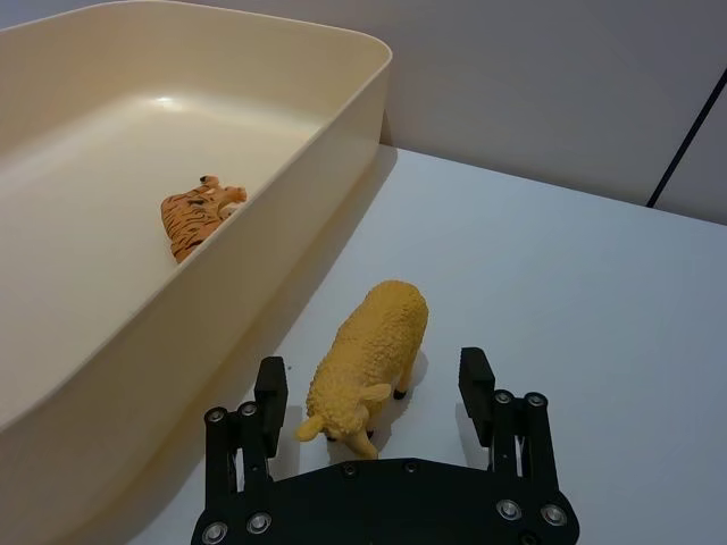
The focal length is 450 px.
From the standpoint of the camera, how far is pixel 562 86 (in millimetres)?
299

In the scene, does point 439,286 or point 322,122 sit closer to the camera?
point 439,286

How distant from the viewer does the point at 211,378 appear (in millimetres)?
217

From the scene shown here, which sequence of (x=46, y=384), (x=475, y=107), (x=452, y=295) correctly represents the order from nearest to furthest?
(x=46, y=384) → (x=452, y=295) → (x=475, y=107)

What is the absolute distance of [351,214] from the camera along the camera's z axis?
0.302m

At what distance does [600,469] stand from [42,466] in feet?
0.669

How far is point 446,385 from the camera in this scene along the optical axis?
0.217 meters

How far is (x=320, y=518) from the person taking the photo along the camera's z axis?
0.100 meters

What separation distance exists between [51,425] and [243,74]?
334 mm

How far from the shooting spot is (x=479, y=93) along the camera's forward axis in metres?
0.325

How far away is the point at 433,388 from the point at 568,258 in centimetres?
13.3

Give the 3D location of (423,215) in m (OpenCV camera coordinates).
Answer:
(0.041, -0.039, 0.304)

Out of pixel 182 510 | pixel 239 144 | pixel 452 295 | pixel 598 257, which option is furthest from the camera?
pixel 239 144

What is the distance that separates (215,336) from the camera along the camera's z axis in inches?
7.39

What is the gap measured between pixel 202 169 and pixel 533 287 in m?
0.248

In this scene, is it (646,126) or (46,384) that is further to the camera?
(646,126)

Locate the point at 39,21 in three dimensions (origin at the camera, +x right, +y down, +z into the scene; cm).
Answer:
(-22.0, -17.2, 30.2)

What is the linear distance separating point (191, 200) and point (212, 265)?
0.114 meters

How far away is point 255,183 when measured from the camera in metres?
0.326

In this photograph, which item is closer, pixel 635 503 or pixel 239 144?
pixel 635 503

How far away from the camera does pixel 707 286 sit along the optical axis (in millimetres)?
265

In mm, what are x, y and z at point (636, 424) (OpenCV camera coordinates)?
(127, 70, 205)

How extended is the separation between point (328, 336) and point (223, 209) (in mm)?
97
